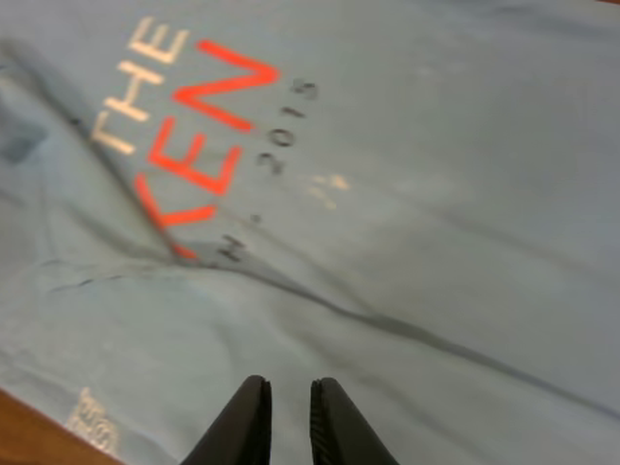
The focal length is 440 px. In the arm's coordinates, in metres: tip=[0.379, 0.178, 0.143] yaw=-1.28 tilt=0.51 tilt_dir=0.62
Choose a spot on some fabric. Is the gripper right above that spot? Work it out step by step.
Fabric: at (375, 194)
Where the gripper would land: (338, 317)
Error right in the picture: about 0.021 m
Error up in the picture: about 0.068 m
Picture right, in the arm's axes = (cos(yaw), sin(yaw)) = (cos(-1.28), sin(-1.28)) = (0.287, -0.958)
Picture up, in the arm's axes = (-sin(yaw), cos(yaw)) = (0.958, 0.287)
Move = error right * picture right + error up * picture up = 0.021 * (0.287, -0.958) + 0.068 * (0.958, 0.287) = (0.071, -0.001) m
New position = tip + move = (0.379, 0.178) + (0.071, -0.001) = (0.450, 0.177) m
Length of the move = sqrt(0.071^2 + (-0.001)^2) = 0.071 m
Lined up (within 0.02 m)? 0.071 >= 0.02, so no
